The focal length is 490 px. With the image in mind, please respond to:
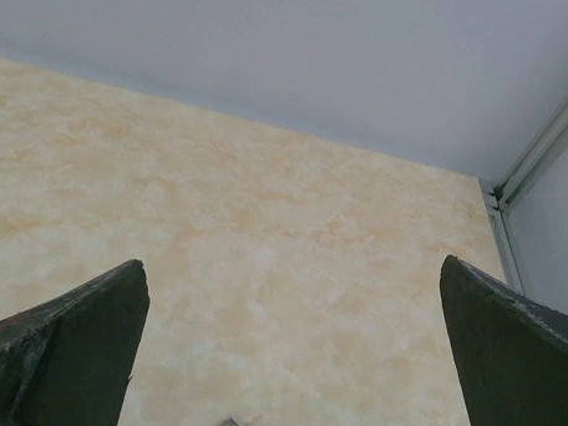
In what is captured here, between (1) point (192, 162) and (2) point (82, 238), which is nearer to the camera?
(2) point (82, 238)

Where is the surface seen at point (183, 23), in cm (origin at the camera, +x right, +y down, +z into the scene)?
(-12.2, -23.2, 59.5)

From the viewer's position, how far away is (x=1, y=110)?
57.5 centimetres

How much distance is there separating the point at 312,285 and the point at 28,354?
43.5 cm

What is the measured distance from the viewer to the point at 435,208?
64.0 centimetres

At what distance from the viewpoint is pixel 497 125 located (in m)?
0.656

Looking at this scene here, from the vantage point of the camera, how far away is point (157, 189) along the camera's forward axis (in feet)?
1.801

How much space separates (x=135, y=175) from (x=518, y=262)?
50.2cm

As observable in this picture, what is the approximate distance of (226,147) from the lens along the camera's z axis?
0.621 m

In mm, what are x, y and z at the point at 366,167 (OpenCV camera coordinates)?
(113, -62, 662)

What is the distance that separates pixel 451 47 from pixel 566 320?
556 millimetres

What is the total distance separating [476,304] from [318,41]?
530 millimetres

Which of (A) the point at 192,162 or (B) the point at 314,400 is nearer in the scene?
(B) the point at 314,400

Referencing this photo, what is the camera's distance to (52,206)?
50.2 centimetres

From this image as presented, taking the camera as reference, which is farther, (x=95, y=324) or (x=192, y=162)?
(x=192, y=162)

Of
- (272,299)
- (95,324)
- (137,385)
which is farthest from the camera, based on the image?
(272,299)

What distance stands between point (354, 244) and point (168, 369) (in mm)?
249

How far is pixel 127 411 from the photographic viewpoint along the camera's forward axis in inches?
15.38

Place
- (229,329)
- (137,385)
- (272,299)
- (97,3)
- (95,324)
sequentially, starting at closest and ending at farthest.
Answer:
(95,324) → (137,385) → (229,329) → (272,299) → (97,3)

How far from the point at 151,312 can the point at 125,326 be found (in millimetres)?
336

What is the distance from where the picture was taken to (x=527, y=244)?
0.659 m

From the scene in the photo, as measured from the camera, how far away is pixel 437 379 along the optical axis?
471 millimetres

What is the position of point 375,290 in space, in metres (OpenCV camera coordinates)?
(0.099, 0.084, 0.526)
